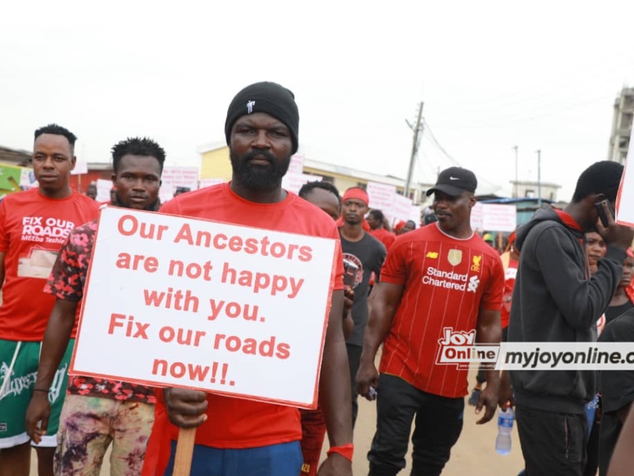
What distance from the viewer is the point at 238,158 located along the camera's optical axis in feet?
7.26

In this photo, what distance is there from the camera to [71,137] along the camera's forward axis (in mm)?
3827

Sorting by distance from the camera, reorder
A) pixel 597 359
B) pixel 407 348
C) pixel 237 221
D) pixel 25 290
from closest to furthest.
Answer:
pixel 237 221 < pixel 597 359 < pixel 25 290 < pixel 407 348

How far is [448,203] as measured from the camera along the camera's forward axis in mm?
4090

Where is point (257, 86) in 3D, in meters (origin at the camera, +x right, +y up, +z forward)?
(-0.22, 0.56, 2.25)

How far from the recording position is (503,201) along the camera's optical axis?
90.4ft

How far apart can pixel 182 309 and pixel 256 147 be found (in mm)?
640

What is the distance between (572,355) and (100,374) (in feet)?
7.30

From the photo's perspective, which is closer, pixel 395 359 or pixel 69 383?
pixel 69 383

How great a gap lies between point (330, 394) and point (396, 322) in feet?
6.23

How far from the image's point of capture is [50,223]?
3.49 m

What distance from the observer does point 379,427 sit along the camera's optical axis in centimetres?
396

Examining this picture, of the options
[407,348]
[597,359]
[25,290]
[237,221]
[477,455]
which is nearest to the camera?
[237,221]

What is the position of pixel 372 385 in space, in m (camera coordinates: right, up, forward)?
(0.37, -0.98, 4.08)

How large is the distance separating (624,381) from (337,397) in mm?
1013

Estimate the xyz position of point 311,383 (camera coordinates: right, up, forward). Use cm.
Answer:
(-2, -46, 196)

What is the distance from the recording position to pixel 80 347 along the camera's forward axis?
1.90m

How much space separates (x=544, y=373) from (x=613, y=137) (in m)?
53.2

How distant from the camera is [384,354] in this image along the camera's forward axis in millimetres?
4172

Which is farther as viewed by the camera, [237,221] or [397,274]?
[397,274]

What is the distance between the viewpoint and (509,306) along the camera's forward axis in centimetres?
615

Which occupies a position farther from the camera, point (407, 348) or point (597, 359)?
point (407, 348)

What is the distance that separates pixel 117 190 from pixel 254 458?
1.86 metres
